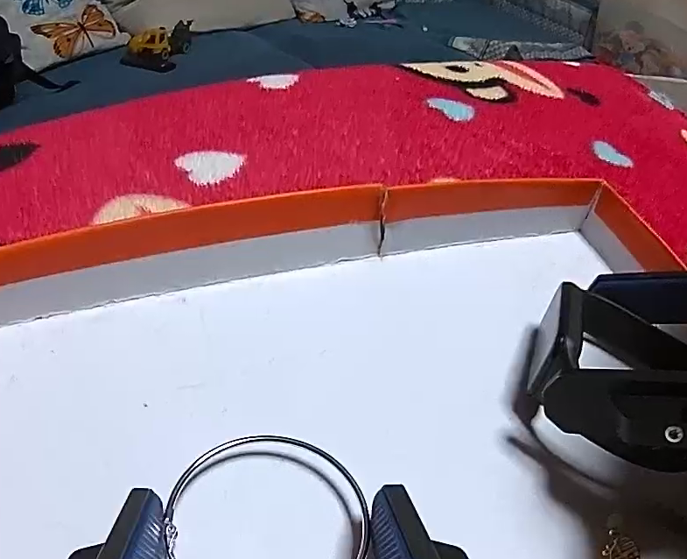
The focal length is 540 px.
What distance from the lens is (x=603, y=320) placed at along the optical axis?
0.179 meters

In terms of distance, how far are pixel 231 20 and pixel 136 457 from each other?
59.97 inches

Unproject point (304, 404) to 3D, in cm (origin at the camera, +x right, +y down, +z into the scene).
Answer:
(-1.1, 3.6, 15.2)

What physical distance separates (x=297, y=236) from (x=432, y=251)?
0.189 ft

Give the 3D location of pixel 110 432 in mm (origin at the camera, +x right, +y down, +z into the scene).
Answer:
(-64, 41, 134)

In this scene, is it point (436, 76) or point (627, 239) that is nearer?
point (627, 239)

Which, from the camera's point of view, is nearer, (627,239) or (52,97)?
(627,239)

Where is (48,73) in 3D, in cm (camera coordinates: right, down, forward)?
(-69.7, -53.9, 111.9)

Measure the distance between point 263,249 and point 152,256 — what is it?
0.123 ft

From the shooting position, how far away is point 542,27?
1812 millimetres

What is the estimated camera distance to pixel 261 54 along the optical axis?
1256 millimetres

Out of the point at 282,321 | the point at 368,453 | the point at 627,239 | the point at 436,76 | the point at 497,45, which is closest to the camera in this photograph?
the point at 368,453

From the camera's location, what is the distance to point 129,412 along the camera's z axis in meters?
0.140

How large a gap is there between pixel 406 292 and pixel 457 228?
0.039 m

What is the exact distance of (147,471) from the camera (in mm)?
128

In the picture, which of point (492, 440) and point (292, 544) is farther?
point (492, 440)

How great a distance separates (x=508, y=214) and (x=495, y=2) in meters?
2.153

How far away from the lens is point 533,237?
0.232m

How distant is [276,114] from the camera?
28.9 centimetres

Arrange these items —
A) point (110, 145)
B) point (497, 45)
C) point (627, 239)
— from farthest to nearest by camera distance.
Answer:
point (497, 45)
point (110, 145)
point (627, 239)

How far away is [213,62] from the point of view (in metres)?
1.186

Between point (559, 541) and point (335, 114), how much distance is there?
24.3cm

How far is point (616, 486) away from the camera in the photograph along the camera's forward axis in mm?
146
